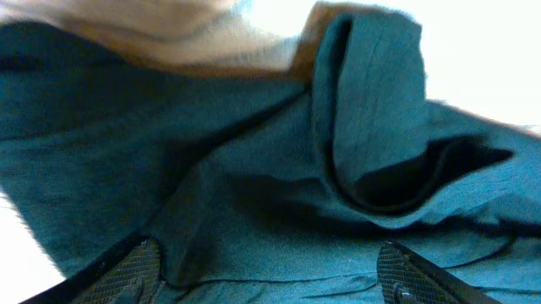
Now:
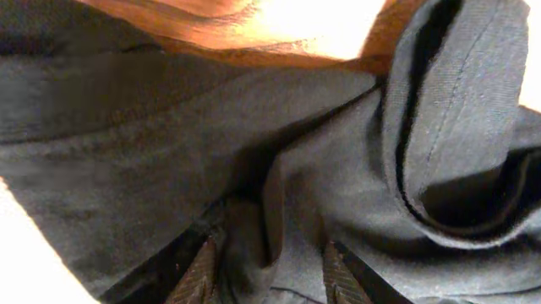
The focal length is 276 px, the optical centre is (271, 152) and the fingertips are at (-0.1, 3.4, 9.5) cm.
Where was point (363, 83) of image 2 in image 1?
[293, 87]
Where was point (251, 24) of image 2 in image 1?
[203, 42]
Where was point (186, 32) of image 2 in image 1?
[152, 50]
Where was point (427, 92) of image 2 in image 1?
[342, 94]
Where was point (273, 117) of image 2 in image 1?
[218, 117]
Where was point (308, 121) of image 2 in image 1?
[250, 119]
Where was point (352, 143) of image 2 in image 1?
[291, 137]
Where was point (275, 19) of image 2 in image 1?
[222, 38]
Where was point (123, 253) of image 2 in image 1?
[94, 237]
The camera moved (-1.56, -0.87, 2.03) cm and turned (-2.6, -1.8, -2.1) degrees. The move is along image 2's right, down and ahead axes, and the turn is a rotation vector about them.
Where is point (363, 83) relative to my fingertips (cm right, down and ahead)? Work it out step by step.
In image 1: (293, 87)
Lens distortion: small
With the camera's turn undone = (293, 87) rotated by (2.6, 1.8, 2.1) degrees = (305, 74)
Disparity in x = 305 - 363 = -58 px
Pixels from centre = 305 - 271 = 34 px
Depth = (focal length × move right - pixels from centre × move ahead) / disparity = (276 × (-1.56) - 34 × 2.03) / (-58) = (-430.56 - 69.02) / (-58) = -499.58 / (-58) = 8.6 cm
Right of the camera = (x - centre x) × depth / focal length = (363 - 271) × 8.6 / 276 = 2.9 cm
Down from the camera = (y - centre y) × depth / focal length = (83 - 152) × 8.6 / 276 = -2.1 cm
Offset = (right, down, depth) - fingertips = (2.9, -2.1, 8.6) - (-0.1, 3.4, 9.5) = (3.0, -5.5, -0.9) cm
Would the fingertips close on that exact spot? no
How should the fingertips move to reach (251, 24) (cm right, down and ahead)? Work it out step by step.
In image 1: (203, 42)
Lens distortion: small
With the camera's turn undone = (203, 42) rotated by (2.6, 1.8, 2.1) degrees = (215, 26)
Disparity in x = 215 - 251 = -36 px
Pixels from centre = 215 - 271 = -56 px
Depth = (focal length × move right - pixels from centre × move ahead) / disparity = (276 × (-1.56) - (-56) × 2.03) / (-36) = (-430.56 - (-113.68)) / (-36) = -316.88 / (-36) = 8.8 cm
Right of the camera = (x - centre x) × depth / focal length = (251 - 271) × 8.8 / 276 = -0.6 cm
Down from the camera = (y - centre y) × depth / focal length = (24 - 152) × 8.8 / 276 = -4.1 cm
Offset = (right, down, depth) - fingertips = (-0.6, -4.1, 8.8) - (-0.1, 3.4, 9.5) = (-0.5, -7.5, -0.7) cm
Would the fingertips close on that exact spot? no
